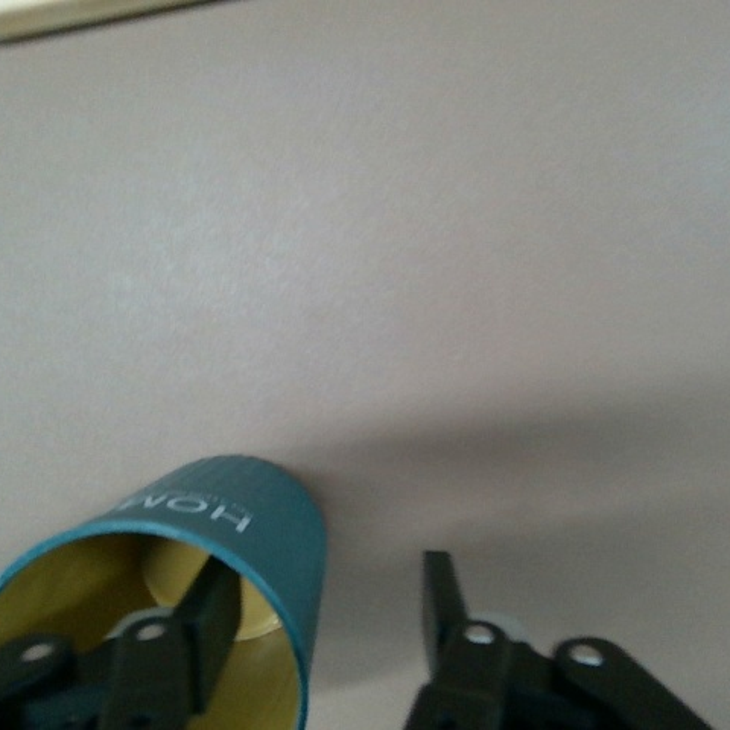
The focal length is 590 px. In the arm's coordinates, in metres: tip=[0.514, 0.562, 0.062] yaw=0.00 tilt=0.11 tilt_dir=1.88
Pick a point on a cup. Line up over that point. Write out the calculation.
Cup: at (242, 526)
Spot straight below the gripper: (349, 519)
Error right in the picture ~ -0.023 m
Error up in the picture ~ 0.018 m
Picture right, in the arm's axes = (cos(yaw), sin(yaw)) = (cos(0.00), sin(0.00)) = (1.000, 0.000)
Picture up, in the arm's axes = (-sin(yaw), cos(yaw)) = (0.000, 1.000)
Move = error right * picture right + error up * picture up = -0.023 * (1.000, 0.000) + 0.018 * (0.000, 1.000) = (-0.023, 0.018) m
Target = tip + move = (0.514, 0.562) + (-0.023, 0.018) = (0.491, 0.580) m
Length of the move = sqrt((-0.023)**2 + 0.018**2) = 0.029 m
Already lined up (within 0.02 m)? 0.029 >= 0.02, so no
